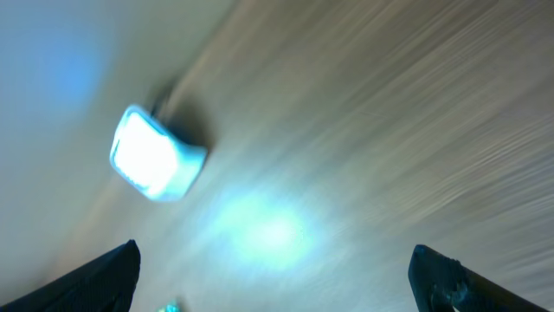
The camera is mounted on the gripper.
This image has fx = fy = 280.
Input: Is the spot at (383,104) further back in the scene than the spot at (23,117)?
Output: No
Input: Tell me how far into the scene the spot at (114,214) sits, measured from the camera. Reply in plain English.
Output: It's about 62 centimetres away.
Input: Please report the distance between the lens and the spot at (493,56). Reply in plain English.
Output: The camera is 27 centimetres from the spot at (493,56).
